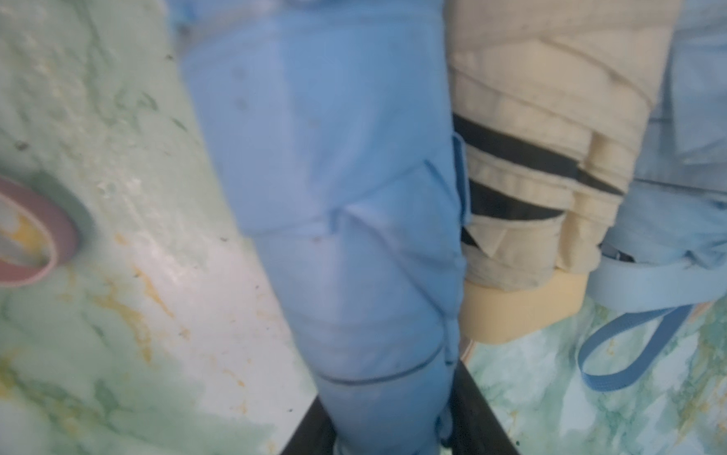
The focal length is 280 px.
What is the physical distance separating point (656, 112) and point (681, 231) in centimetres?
4.4

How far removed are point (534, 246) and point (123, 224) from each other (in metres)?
0.12

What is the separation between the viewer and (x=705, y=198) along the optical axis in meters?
0.08

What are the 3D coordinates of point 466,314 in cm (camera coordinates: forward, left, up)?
(9.4, -3.6, -2.8)

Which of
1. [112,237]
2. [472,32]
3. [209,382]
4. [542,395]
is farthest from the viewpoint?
[542,395]

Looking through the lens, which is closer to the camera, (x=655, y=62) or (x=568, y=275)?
(x=655, y=62)

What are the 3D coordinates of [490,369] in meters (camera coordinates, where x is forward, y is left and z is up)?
(0.143, -0.068, -0.070)

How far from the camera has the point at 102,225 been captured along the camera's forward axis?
0.269 ft

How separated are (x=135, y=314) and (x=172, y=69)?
68 millimetres

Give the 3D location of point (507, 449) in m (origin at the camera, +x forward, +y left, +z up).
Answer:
(0.061, -0.033, -0.047)

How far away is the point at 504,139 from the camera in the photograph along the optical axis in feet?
0.21

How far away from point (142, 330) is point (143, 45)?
7.7 cm

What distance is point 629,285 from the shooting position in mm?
105

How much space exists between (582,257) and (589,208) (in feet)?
0.06

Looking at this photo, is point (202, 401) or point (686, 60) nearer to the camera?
point (686, 60)

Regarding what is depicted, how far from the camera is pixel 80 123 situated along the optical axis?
74 mm

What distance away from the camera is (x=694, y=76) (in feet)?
0.22

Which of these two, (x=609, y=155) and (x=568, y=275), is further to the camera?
(x=568, y=275)

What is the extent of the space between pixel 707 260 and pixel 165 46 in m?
0.19

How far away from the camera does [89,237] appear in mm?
82

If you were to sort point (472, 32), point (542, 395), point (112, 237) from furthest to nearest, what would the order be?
point (542, 395)
point (112, 237)
point (472, 32)

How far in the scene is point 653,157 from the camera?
7.7 cm

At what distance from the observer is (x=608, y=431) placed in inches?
8.05
